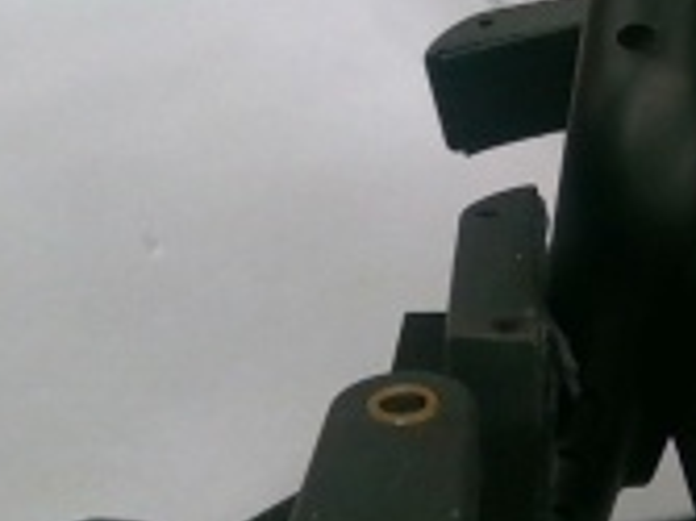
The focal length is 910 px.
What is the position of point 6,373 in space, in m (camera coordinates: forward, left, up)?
(0.233, 0.080, -0.027)

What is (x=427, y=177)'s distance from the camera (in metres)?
0.297

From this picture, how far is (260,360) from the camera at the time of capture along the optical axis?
0.826 ft

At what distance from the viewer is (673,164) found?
0.077 metres

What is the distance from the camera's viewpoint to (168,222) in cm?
26.3

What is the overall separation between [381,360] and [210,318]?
0.159ft

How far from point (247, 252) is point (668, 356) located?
190 millimetres

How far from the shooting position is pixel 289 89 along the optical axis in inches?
11.67

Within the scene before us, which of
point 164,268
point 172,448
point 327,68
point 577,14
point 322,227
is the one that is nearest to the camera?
point 577,14

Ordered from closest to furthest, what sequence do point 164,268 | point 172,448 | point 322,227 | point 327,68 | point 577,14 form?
point 577,14
point 172,448
point 164,268
point 322,227
point 327,68

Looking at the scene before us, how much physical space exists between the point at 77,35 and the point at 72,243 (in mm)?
69

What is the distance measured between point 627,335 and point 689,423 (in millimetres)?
13

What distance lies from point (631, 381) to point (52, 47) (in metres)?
0.234

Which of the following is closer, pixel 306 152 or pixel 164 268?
pixel 164 268

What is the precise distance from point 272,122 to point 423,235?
0.058m

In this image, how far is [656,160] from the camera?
0.252ft

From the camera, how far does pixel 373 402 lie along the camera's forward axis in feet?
0.243

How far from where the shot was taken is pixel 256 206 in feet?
0.898

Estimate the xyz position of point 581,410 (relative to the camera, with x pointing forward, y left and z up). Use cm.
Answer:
(9.0, -2.4, -1.5)

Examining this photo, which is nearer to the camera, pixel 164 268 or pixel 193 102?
pixel 164 268

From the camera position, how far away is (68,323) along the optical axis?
24.2 cm

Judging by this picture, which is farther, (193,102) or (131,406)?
(193,102)

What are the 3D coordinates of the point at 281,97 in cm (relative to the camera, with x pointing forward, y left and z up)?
(29.4, 2.0, 5.1)
